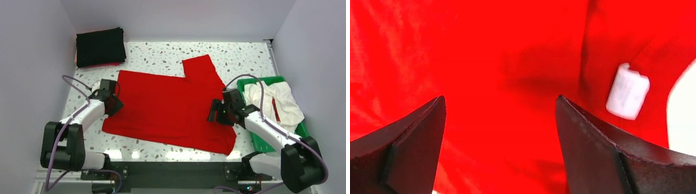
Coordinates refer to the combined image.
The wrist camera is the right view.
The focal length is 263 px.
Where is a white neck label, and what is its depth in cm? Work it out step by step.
Position in the image: (627, 91)
Opposite edges: (619, 116), (636, 71)
Size in pixels = sqrt((636 - 619)^2 + (116 - 71)^2) = 48 px
Physical size ≈ 2.7 cm
Depth = focal length * physical size / size in pixels = 263 * 2.7 / 48 = 14.8 cm
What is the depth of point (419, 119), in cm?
10.6
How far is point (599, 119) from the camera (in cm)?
10.6
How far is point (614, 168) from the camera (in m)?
0.07
